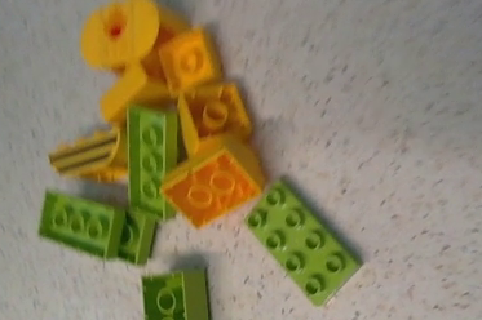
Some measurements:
Query: Is the slanted green brick located at [300, 239] slimmer than 61 millimetres? True or false?
Result: True
Query: From the camera's view, to reach the orange brick located at [212, 185], which way must the slanted green brick located at [300, 239] travel horizontally?
Result: Left
Query: Tell me if the slanted green brick located at [300, 239] is up or down from the orange brick located at [212, 185] in this photo.
Result: Down
